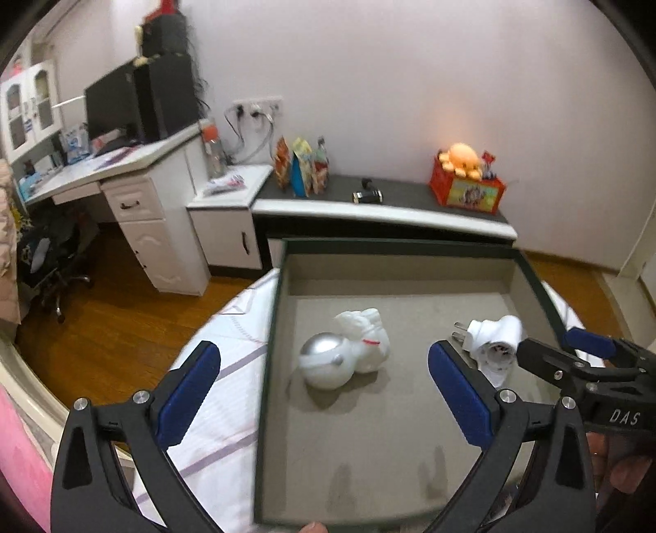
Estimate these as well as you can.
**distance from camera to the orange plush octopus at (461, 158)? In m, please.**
About 0.877 metres.

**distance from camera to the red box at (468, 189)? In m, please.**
About 0.948 metres.

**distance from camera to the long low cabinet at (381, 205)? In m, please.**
About 0.992 metres.

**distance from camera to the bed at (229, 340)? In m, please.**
About 0.223 metres.

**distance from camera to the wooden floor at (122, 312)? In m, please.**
About 1.054 metres.

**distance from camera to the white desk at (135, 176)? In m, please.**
About 0.680 metres.

